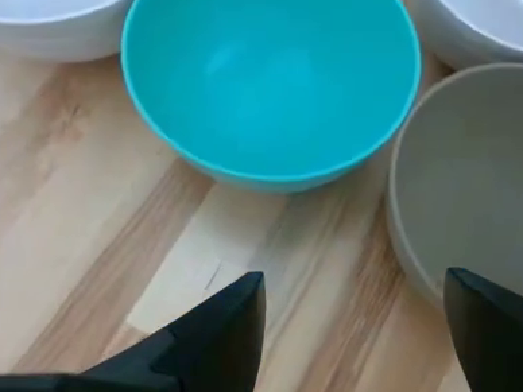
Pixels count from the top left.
<question>Lateral offset, tool tip to the white bowl @ (43,26)?
[A] left 6 inches [B] right 6 inches</question>
<answer>A</answer>
<question>How much more must the gripper move forward for its fingers to be level with the turquoise bowl @ (271,51)?
[A] 4 inches [B] 8 inches</question>
<answer>B</answer>
<question>So how far away from us is the white bowl @ (43,26) in this picture?
[A] 5 inches [B] 8 inches</question>
<answer>B</answer>
<question>how far to strafe and how far to raise or lower to aim at the turquoise bowl @ (271,51)
[A] left 1 inch; up 2 inches [B] right 1 inch; up 2 inches [C] left 1 inch; down 2 inches [D] right 1 inch; down 2 inches</question>
<answer>A</answer>
<question>Does the robot need to move its hand up or down, as its camera sees things, to point at the white bowl @ (43,26)?
[A] up [B] down</question>
<answer>A</answer>
